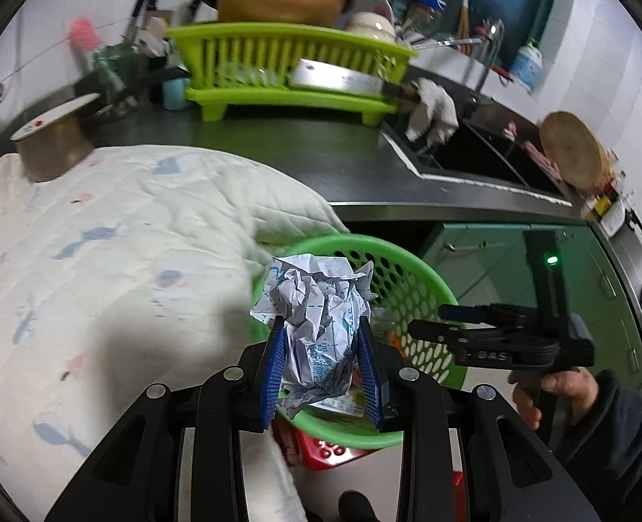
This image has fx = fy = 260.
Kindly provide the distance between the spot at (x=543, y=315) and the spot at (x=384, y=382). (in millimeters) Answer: 154 mm
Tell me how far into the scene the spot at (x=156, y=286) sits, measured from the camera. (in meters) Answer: 0.187 m
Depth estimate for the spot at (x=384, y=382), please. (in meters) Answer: 0.076 m
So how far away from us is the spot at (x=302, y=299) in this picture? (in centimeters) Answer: 11.1 cm
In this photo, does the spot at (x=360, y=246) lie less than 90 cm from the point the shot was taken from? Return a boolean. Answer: true
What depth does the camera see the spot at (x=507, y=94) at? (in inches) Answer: 27.5 in
